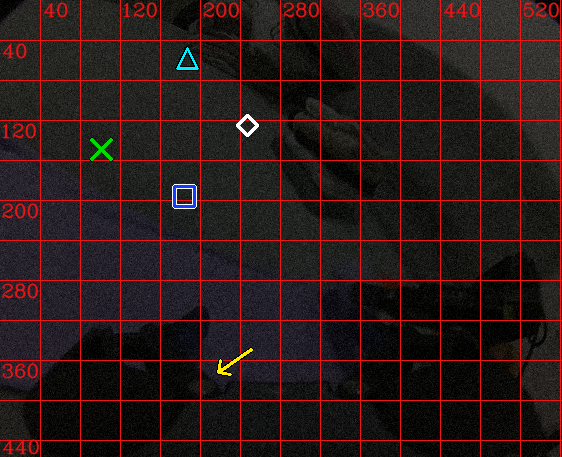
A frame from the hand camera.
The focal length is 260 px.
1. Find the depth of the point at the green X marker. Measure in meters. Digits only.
0.195
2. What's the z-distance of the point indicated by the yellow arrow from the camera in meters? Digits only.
0.154
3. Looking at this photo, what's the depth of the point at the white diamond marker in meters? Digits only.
0.503
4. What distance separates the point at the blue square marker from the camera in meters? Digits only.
0.242
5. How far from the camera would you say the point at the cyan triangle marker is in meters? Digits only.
0.593
